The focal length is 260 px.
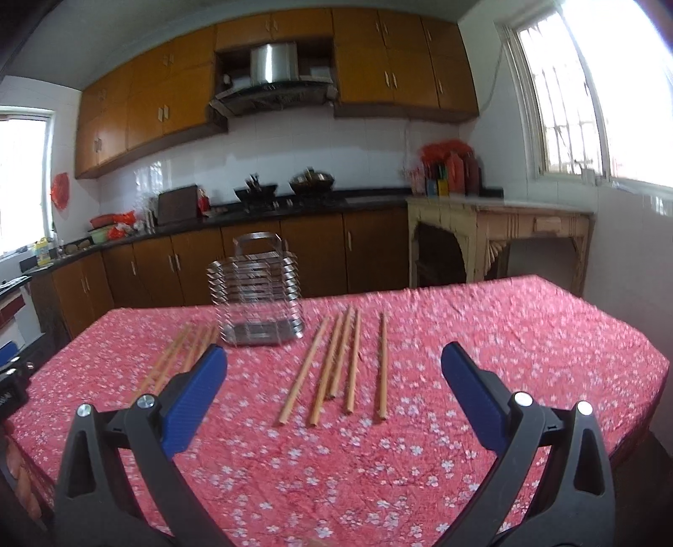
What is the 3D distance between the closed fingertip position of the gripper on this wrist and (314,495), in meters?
0.142

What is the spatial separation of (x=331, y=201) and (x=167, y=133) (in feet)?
4.299

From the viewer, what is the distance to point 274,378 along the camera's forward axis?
30.0cm

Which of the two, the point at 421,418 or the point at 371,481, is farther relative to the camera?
the point at 421,418

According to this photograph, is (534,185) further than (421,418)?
Yes

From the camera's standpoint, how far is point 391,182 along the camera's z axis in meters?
1.938

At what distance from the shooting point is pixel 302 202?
5.213ft

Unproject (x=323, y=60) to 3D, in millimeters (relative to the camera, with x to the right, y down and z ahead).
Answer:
(-101, -1746, 1572)

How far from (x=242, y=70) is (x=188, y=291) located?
1.801 metres

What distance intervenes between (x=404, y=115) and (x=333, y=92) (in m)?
0.592

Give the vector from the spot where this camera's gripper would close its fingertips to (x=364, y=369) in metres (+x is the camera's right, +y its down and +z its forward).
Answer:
(0.035, 0.084, 0.182)

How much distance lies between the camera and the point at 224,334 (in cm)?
38.4

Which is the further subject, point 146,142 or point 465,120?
point 465,120

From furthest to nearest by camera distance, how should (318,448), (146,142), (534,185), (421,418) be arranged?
(146,142), (534,185), (421,418), (318,448)

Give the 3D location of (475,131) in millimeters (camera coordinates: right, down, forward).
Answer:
(1102, -1121, 1588)

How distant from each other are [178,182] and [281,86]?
45.85 inches

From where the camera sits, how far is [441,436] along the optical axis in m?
0.196

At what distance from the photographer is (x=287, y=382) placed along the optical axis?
0.965 feet

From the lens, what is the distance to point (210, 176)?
1.798m

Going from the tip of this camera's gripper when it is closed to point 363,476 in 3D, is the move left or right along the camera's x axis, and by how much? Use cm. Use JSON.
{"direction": "right", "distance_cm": 2.2}

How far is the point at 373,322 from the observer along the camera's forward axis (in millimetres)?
427

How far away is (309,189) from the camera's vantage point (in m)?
1.590

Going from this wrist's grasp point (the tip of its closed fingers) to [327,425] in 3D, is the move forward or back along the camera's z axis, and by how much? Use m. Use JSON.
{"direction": "forward", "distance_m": 0.099}

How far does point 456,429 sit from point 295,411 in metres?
0.168

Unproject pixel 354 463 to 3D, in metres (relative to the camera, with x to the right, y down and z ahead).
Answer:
(0.016, 0.164, 0.181)

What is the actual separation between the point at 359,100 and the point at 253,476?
5.960ft

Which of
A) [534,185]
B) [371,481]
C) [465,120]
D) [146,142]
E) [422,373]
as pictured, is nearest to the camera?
[371,481]
